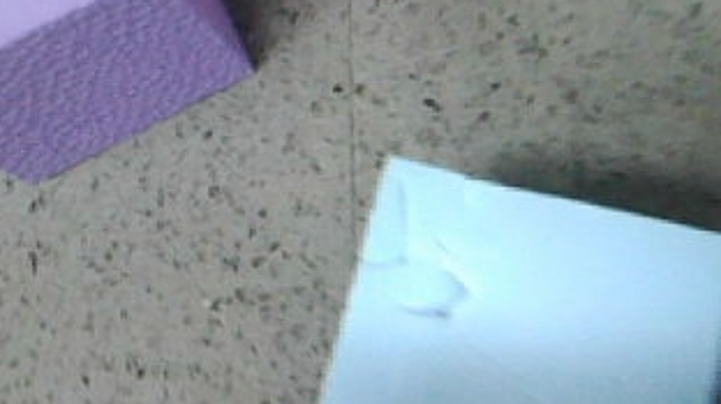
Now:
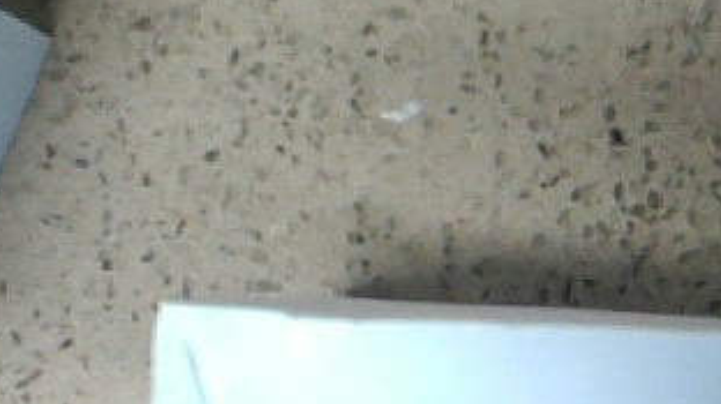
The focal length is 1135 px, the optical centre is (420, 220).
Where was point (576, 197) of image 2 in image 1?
out of view
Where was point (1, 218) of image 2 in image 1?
out of view
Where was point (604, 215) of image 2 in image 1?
out of view
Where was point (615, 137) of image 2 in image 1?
out of view
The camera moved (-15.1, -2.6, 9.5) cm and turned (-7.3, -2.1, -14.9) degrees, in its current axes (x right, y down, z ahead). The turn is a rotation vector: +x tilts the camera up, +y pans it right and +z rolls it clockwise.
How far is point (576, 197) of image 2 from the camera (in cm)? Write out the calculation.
Same point in image 1: out of view, so can't triangulate
Estimated depth ≈ 17.6 cm
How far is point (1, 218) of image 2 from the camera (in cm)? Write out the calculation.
Same point in image 1: out of view, so can't triangulate
Estimated depth ≈ 19.1 cm
